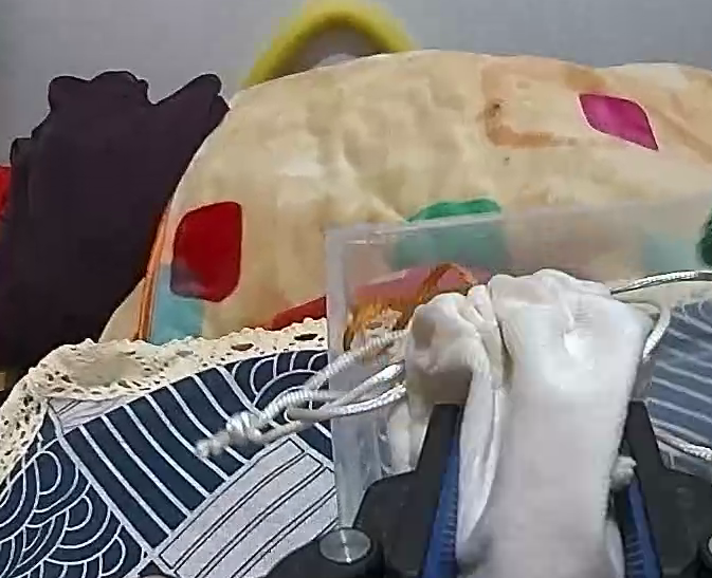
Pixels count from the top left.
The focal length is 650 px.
The white drawstring pouch at pixel [553, 413] sits 92mm from the camera.
The cream blanket at pixel [458, 149] has a depth from the camera of 603mm.
The 3D distance between the cream blanket at pixel [458, 149] and the box at pixel [373, 255] comes to 416mm.
Looking through the camera, the box at pixel [373, 255] is about 215mm away.
Between the point at [443, 281] and the point at [458, 340], the one that comes first in depth is the point at [458, 340].
The photo places the point at [146, 295] at a depth of 553mm.
The photo places the blue wave-pattern bedspread at pixel [141, 498] at a depth of 230mm.
